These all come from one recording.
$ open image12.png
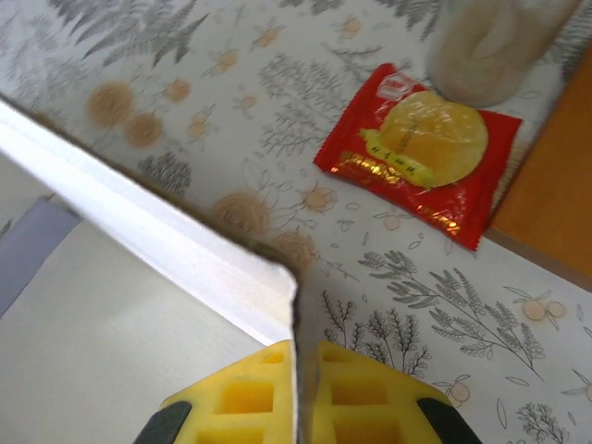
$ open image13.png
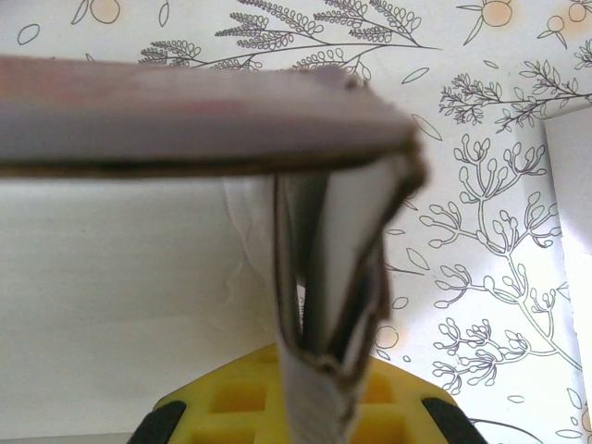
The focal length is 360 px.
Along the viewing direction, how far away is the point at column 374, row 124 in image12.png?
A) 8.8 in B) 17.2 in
A)
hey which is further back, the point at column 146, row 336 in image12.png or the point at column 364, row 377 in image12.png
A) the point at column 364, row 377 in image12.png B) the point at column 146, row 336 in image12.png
B)
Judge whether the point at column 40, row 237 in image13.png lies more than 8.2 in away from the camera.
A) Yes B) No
B)
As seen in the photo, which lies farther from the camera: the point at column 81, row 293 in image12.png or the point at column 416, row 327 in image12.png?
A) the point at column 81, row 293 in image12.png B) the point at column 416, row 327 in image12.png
A)
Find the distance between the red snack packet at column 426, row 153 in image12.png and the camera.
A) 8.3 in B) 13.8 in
A)
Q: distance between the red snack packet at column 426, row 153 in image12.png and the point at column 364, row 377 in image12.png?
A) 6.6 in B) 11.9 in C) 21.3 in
A)
